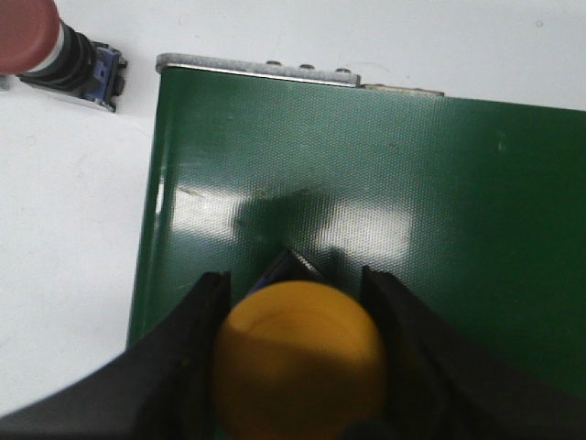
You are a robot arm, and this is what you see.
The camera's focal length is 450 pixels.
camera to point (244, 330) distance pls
0.103 m

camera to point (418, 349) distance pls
0.086 m

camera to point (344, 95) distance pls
0.173 m

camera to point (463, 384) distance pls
0.071 m

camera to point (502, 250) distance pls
0.171 m

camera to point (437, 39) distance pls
0.244 m

